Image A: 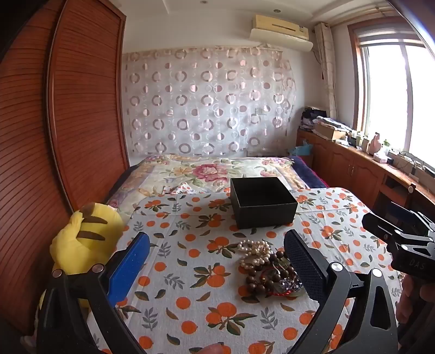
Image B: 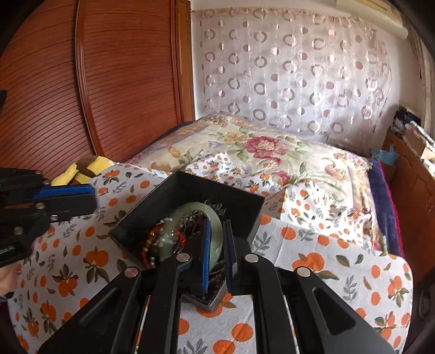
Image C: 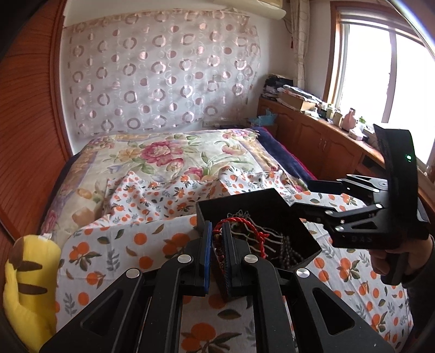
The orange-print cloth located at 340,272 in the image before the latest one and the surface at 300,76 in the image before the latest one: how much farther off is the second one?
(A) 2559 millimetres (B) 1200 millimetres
B
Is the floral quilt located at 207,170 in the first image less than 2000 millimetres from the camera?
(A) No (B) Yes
B
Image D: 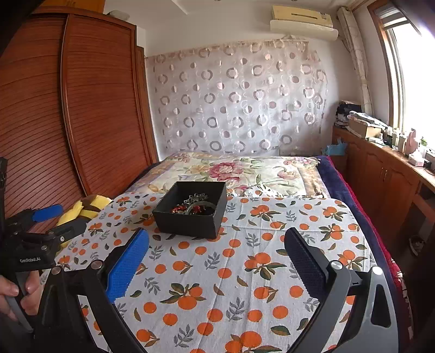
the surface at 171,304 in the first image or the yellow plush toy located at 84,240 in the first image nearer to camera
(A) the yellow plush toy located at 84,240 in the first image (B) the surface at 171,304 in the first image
B
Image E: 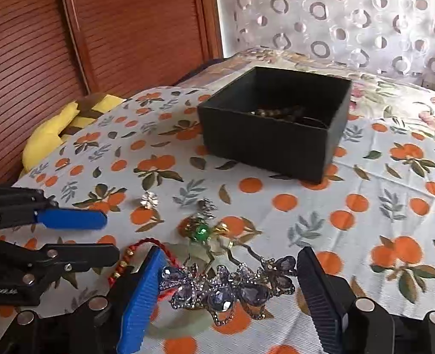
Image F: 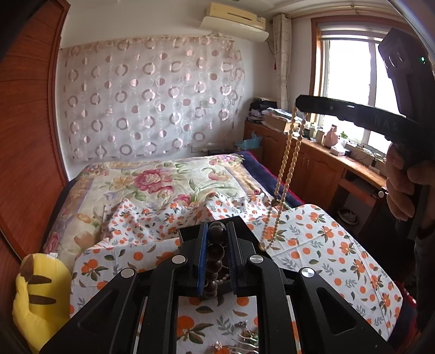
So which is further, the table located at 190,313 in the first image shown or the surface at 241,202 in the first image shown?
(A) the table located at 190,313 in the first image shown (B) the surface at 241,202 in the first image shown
B
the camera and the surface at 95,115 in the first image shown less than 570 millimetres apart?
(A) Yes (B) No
B
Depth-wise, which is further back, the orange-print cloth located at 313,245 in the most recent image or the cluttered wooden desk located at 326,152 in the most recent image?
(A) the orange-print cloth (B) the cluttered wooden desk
B
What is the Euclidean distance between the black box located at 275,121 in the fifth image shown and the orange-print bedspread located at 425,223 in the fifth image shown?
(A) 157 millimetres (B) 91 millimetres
A
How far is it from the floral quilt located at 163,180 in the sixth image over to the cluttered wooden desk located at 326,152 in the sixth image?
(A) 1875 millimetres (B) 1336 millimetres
B
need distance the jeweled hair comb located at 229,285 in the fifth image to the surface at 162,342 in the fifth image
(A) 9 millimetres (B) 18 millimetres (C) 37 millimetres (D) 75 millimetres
D
